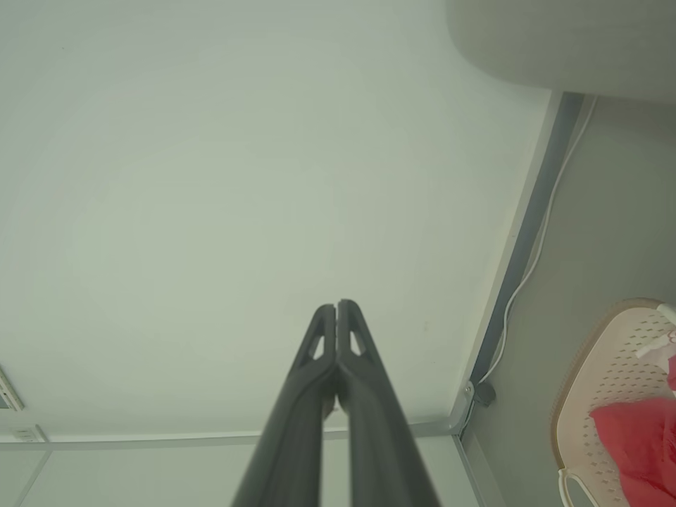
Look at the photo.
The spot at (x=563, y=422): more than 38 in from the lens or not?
Nope.
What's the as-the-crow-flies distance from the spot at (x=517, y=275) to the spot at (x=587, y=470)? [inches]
Around 17.1 in.
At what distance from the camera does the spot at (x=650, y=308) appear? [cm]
Around 35.9 cm.
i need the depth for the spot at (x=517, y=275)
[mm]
Around 819 mm.
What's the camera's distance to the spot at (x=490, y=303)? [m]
Around 0.854 m.
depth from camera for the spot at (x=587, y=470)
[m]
Around 0.465 m.
